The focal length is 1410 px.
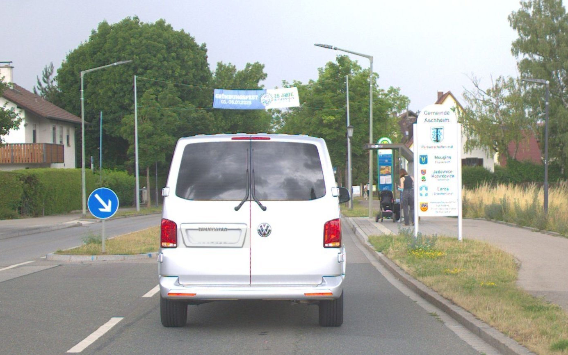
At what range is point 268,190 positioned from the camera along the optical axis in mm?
13405

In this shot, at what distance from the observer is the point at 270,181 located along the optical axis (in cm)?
1340

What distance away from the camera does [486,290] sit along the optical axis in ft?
57.2

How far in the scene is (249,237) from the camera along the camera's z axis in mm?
13241

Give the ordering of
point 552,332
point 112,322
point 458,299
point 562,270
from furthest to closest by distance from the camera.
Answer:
point 562,270 → point 458,299 → point 112,322 → point 552,332

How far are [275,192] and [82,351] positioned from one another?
2368mm

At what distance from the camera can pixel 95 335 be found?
13.5 m

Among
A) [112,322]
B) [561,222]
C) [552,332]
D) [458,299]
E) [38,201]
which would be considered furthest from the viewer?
[38,201]

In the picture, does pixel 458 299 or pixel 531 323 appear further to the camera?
pixel 458 299

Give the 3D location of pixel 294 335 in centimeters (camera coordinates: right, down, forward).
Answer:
(10, 152, 1364)

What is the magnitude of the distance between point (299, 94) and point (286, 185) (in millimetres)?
59292

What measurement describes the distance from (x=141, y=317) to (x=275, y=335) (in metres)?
2.28

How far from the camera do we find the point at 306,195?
44.0ft

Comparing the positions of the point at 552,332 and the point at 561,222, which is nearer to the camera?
the point at 552,332

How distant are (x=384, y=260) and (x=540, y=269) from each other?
15.0 ft

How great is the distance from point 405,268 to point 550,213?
62.4ft

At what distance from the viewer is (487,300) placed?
52.8ft

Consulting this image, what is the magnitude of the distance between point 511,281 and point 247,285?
647cm

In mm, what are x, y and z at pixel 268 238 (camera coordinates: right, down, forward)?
(-147, 571, 13317)

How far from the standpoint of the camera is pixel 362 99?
76313 mm

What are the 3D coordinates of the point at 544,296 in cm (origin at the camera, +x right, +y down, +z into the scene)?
(326, 149, 1751)

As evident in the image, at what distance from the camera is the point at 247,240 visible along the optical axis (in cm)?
1332
